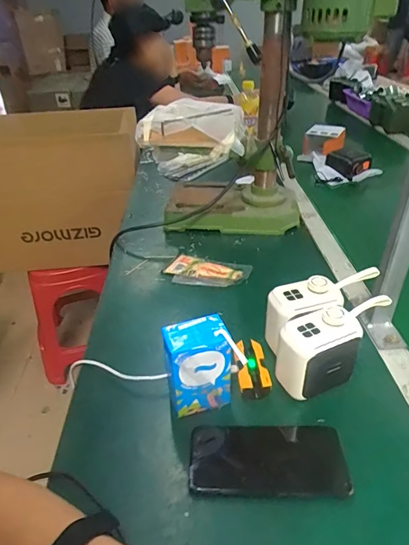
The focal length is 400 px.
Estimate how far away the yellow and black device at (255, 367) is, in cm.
49.6
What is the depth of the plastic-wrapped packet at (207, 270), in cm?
69.8
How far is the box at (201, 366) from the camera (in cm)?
44.3
